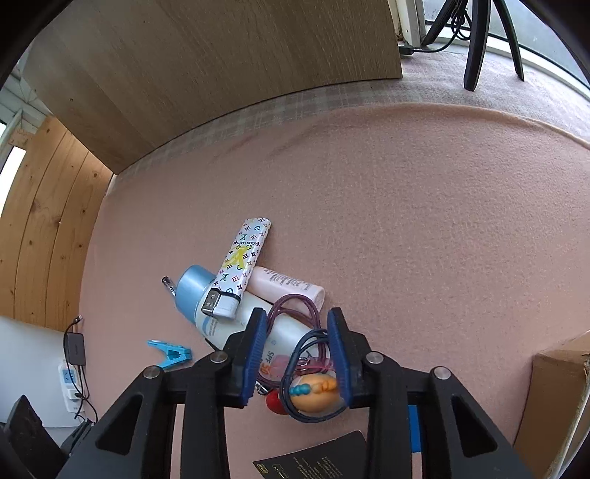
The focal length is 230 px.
Depth estimate for the blue clip, please. In inches, please. 6.5 inches
Give the pixel coordinates of the patterned lighter. (241, 267)
Point to a blue cap. (194, 289)
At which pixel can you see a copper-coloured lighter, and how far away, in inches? not in this picture
the pink tube further than 9.8 inches from cam
(yes/no) no
